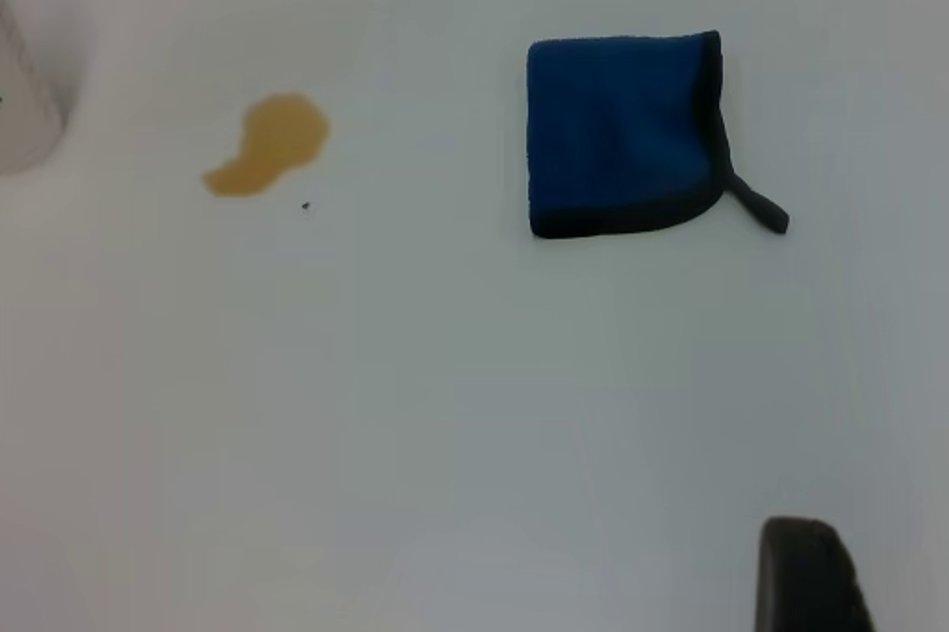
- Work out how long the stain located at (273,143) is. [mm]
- About 75 mm.
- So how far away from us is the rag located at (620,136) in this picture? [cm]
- About 59.5 cm.
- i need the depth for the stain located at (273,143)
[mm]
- About 619 mm.
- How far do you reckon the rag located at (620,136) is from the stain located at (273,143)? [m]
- About 0.190 m.
